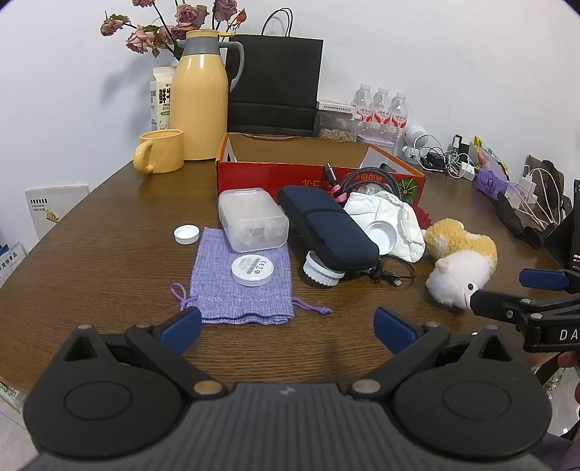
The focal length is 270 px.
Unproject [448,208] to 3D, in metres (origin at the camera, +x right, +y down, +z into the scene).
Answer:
(0.338, -0.071, 0.497)

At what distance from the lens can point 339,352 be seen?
196 millimetres

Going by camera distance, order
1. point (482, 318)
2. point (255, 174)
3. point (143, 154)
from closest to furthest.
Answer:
point (482, 318), point (255, 174), point (143, 154)

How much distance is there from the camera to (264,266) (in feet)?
0.85

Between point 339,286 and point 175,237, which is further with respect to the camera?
point 175,237

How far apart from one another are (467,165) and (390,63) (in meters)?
0.44

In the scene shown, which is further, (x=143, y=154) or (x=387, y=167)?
(x=387, y=167)

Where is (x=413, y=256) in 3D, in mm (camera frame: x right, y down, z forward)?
(154, 18, 310)

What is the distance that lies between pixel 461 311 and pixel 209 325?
252 millimetres

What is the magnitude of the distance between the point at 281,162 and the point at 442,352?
1.798 feet

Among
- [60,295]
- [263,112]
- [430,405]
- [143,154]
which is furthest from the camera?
[263,112]

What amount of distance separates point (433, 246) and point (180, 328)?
30.0 centimetres

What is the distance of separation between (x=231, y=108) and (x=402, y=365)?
2.395 ft

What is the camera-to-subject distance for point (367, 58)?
683 mm

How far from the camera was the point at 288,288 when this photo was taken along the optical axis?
0.24m

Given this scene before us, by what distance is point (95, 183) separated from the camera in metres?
0.82

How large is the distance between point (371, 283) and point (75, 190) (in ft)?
3.62

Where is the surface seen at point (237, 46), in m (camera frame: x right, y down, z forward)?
(-0.116, -0.444, 0.489)

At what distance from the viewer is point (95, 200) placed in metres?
0.38

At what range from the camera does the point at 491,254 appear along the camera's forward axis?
245mm

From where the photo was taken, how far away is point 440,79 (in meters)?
0.71

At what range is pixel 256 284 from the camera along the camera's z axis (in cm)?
24.4

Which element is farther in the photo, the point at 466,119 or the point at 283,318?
the point at 466,119
